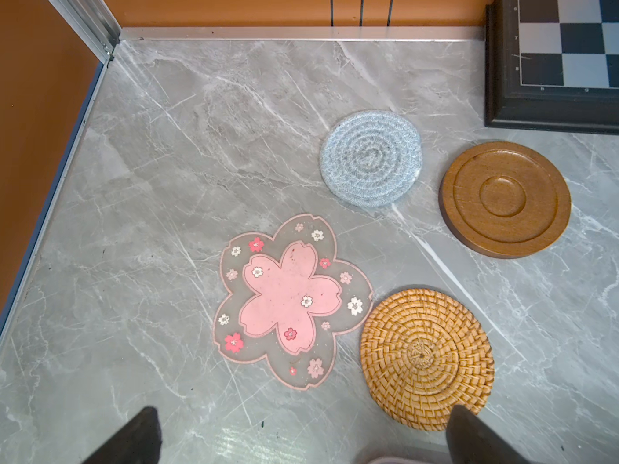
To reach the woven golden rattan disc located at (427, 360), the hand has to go right.
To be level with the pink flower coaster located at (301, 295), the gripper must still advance 17.5 centimeters.
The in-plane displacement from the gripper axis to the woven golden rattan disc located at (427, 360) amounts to 10.7 centimeters right and 10.0 centimeters down.
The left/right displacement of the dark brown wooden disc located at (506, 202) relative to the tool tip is 19.5 centimeters right.
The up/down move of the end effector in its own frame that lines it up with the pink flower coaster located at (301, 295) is 7.1 centimeters down.
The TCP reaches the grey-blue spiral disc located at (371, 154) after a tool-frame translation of 7.5 centimeters right, 3.7 centimeters up and 25.8 centimeters forward.
